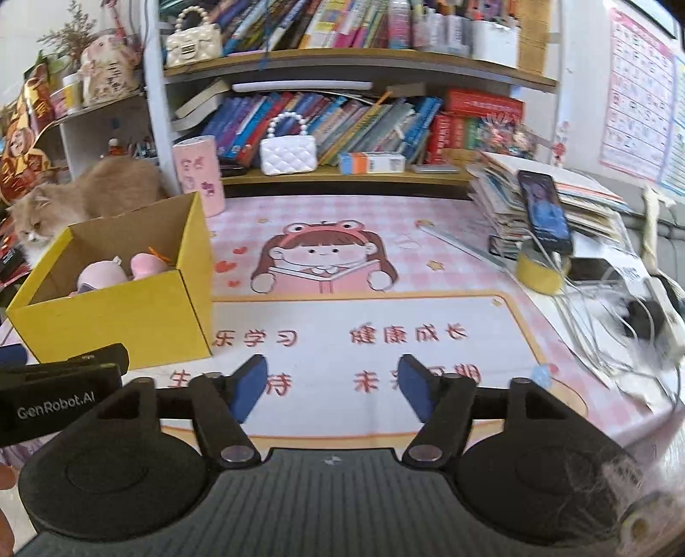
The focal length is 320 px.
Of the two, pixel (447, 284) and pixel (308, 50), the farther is pixel (308, 50).
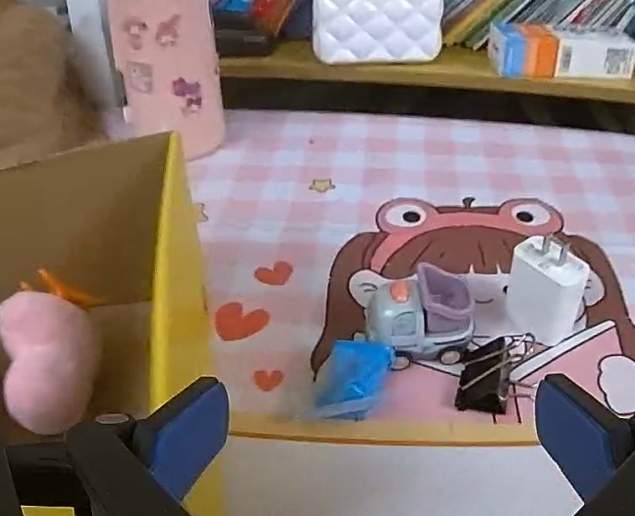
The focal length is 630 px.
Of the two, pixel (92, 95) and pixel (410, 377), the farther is pixel (92, 95).
